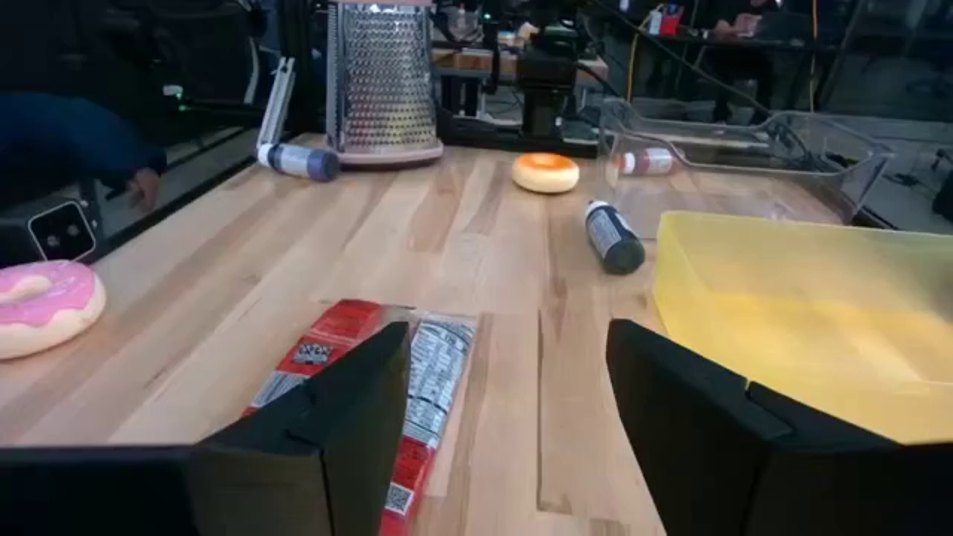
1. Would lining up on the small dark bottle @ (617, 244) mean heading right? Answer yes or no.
yes
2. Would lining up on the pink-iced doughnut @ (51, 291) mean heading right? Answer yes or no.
no
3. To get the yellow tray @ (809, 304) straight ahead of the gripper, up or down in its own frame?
For pointing at the yellow tray @ (809, 304), the required vertical shift in the gripper frame is down.
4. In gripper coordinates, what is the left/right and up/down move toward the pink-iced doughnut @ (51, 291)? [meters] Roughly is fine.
You'd move 0.28 m to the left and 0.07 m down.
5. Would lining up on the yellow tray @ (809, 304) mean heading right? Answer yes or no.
yes
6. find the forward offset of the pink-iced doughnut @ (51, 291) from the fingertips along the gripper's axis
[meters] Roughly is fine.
0.18 m along the approach axis.
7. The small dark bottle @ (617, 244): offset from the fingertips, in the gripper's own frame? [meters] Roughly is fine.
The hand-frame displacement from the fingertips to the small dark bottle @ (617, 244) is 0.11 m to the right, 0.07 m down and 0.30 m forward.
